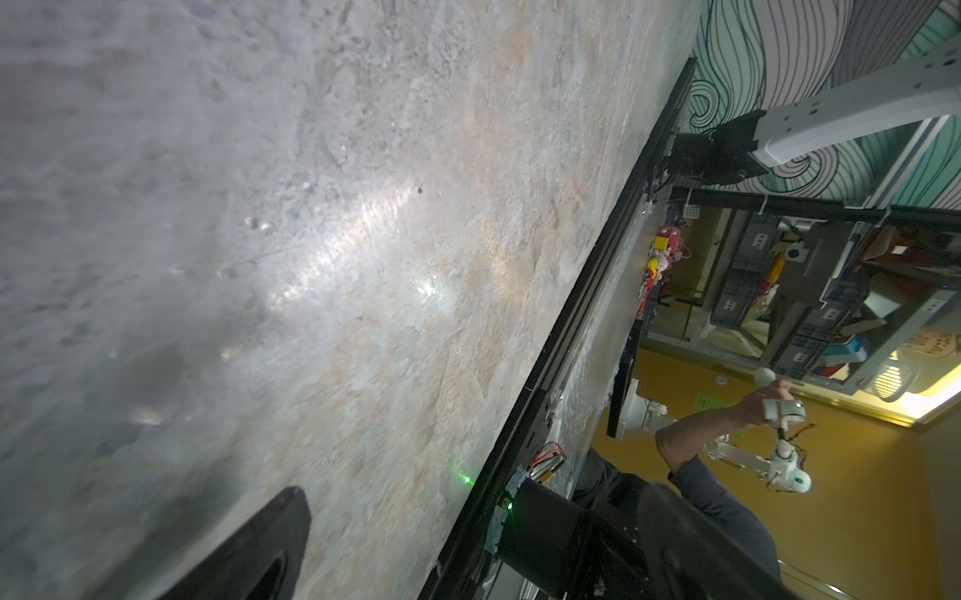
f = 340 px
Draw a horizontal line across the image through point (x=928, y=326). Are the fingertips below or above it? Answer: below
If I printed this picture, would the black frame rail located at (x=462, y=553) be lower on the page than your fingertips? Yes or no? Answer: yes
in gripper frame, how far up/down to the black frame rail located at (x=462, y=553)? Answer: 17.2 cm down
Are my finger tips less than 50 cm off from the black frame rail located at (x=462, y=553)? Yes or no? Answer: yes
